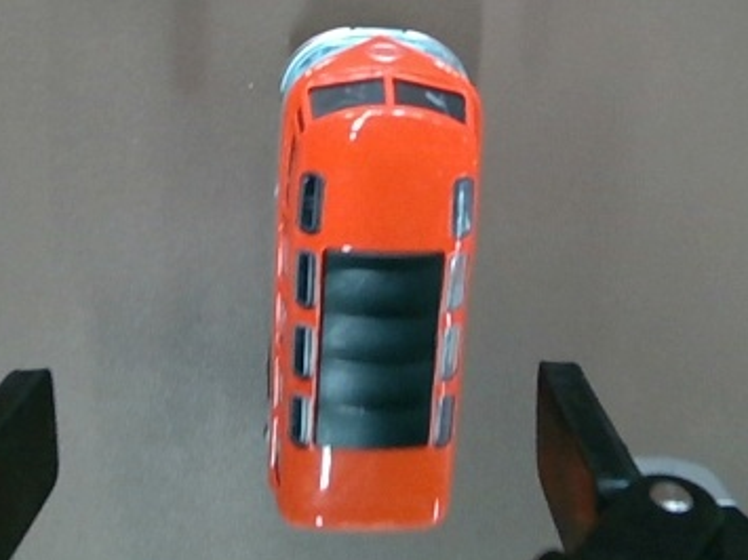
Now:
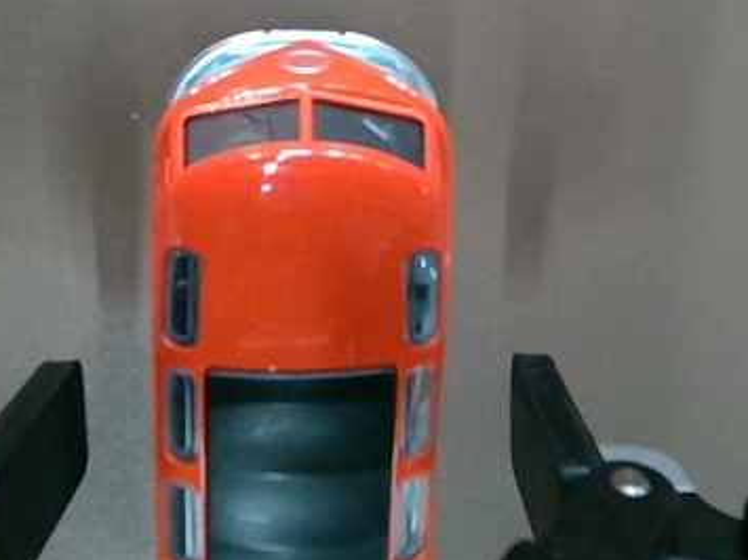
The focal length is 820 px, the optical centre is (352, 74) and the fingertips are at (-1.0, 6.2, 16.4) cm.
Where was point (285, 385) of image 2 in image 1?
[373, 260]
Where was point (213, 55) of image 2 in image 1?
[314, 45]
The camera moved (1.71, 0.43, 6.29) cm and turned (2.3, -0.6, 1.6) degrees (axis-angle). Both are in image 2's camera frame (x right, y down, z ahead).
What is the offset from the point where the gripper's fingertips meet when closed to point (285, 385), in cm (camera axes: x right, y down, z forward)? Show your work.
Same point in image 1: (373, 260)
Lens distortion: small
With the camera's turn undone = (373, 260) rotated by (-2.3, 0.6, -1.6) degrees = (388, 294)
Disparity in x = 388 - 285 = 103 px
Pixels from centre = 388 - 352 = 36 px
Depth = (focal length * move right - pixels from centre * move ahead) / disparity = (820 * 1.71 - 36 * 6.29) / 103 = (1402.2 - 226.44) / 103 = 1175.76 / 103 = 11.4 cm
Right of the camera = (x - centre x) * depth / focal length = (285 - 352) * 11.4 / 820 = -0.9 cm
Down from the camera = (y - centre y) * depth / focal length = (385 - 74) * 11.4 / 820 = 4.3 cm
From the fingertips = (right, down, depth) - fingertips = (-0.9, 4.3, 11.4) - (-1.0, 6.2, 16.4) = (0.1, -1.9, -5.0) cm
Between the fingers? no
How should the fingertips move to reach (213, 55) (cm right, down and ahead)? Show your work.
Same point in image 1: (314, 45)
Lens distortion: small
With the camera's turn undone = (314, 45) rotated by (-2.3, 0.6, -1.6) degrees = (322, 79)
Disparity in x = 322 - 213 = 109 px
Pixels from centre = 322 - 352 = -30 px
Depth = (focal length * move right - pixels from centre * move ahead) / disparity = (820 * 1.71 - (-30) * 6.29) / 109 = (1402.2 - (-188.7)) / 109 = 1590.9 / 109 = 14.6 cm
Right of the camera = (x - centre x) * depth / focal length = (213 - 352) * 14.6 / 820 = -2.5 cm
Down from the camera = (y - centre y) * depth / focal length = (55 - 74) * 14.6 / 820 = -0.3 cm
From the fingertips = (right, down, depth) - fingertips = (-2.5, -0.3, 14.6) - (-1.0, 6.2, 16.4) = (-1.5, -6.5, -1.8) cm
Between the fingers? no
